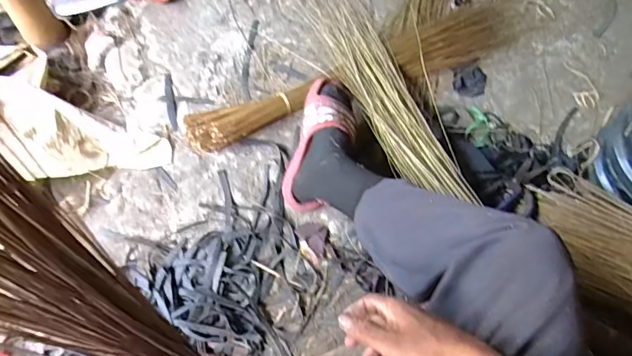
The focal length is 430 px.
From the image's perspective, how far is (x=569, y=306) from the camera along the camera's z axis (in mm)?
441

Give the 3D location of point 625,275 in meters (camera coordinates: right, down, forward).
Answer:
(0.477, 0.151, 0.649)

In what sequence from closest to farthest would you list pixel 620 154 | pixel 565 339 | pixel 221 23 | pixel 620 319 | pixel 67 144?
pixel 565 339 → pixel 620 319 → pixel 620 154 → pixel 67 144 → pixel 221 23

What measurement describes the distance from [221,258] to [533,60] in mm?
797

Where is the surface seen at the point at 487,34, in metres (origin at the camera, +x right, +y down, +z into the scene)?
(0.397, -0.331, 0.980)

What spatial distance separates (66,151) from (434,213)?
68.8 cm

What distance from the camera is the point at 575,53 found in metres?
0.951

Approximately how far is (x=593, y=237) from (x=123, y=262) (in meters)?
0.797

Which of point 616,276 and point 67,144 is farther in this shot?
point 67,144

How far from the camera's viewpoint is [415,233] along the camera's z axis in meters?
0.595

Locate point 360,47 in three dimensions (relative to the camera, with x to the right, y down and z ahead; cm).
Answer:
(9.8, -28.5, 93.5)

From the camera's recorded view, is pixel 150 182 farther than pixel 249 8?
No

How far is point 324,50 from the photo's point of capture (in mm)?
950

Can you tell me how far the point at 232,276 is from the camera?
2.458ft

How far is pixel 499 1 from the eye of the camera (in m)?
1.028

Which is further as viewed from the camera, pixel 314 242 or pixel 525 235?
pixel 314 242

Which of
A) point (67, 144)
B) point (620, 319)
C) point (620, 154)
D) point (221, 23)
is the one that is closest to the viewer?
point (620, 319)

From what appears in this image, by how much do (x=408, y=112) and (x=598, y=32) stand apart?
0.526 m

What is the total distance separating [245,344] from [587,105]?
83.0 cm

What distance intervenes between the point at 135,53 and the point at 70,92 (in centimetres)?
16.2

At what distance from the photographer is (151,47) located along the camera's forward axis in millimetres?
960

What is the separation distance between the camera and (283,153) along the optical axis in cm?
86.5

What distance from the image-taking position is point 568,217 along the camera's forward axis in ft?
2.370
